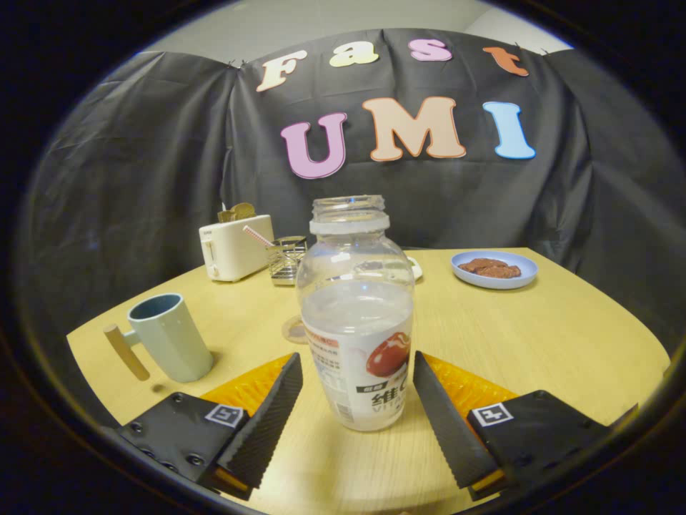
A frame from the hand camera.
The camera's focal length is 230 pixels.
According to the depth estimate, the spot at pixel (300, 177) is 965mm from the camera.
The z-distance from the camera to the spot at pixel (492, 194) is 679mm.
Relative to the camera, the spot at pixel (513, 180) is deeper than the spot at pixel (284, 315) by 248mm.
